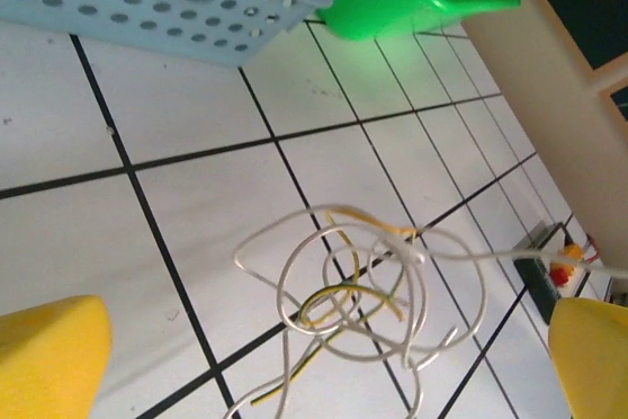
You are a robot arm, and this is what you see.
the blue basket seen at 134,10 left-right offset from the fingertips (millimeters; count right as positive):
-93
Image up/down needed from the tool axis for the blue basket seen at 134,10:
up
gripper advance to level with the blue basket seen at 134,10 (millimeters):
154
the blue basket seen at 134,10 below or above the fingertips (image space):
above
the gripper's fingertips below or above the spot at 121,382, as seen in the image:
above
